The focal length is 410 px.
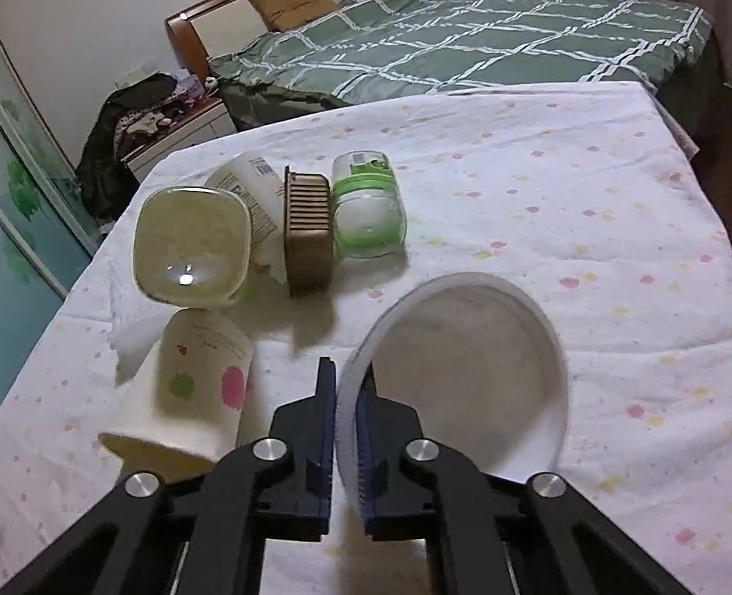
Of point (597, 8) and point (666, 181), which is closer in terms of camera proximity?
point (666, 181)

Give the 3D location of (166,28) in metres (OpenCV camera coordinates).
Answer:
(-1.111, -1.506, 1.708)

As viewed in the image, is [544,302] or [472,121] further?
[472,121]

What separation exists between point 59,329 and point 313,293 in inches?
11.87

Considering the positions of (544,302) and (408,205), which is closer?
(544,302)

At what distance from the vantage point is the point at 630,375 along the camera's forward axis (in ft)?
0.542

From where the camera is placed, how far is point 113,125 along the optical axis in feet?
5.230

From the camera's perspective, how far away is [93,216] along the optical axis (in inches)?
68.87

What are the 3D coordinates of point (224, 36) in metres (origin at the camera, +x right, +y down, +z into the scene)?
(-0.792, -1.477, 1.859)

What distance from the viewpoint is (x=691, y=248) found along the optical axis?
19.5 centimetres

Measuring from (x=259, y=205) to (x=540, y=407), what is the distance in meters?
0.188

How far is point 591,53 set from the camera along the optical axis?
0.800 meters

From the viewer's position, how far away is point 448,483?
70 millimetres

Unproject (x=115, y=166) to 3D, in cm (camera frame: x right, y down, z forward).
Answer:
(-125.9, -64.7, 169.2)

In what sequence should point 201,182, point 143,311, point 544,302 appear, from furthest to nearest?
point 201,182 → point 143,311 → point 544,302

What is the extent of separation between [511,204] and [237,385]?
215mm

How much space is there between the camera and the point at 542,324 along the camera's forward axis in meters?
0.132

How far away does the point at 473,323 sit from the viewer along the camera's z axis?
0.448 ft

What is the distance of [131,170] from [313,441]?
80.40 inches

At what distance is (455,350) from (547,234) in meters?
0.146

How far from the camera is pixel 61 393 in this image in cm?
27.0

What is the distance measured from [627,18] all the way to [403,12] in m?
1.234

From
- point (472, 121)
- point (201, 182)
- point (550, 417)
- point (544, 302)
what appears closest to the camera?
point (550, 417)
